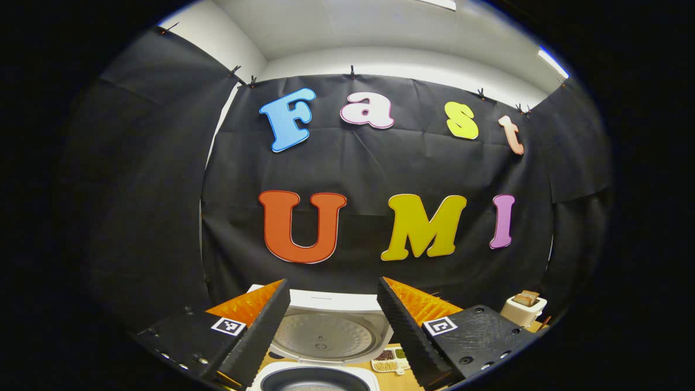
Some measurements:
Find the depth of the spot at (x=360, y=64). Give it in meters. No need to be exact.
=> 0.83
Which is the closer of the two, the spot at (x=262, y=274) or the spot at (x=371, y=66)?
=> spot at (x=262, y=274)
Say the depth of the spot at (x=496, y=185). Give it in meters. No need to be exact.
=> 0.66
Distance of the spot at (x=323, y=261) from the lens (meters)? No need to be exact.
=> 0.64
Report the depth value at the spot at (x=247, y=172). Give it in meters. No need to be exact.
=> 0.68
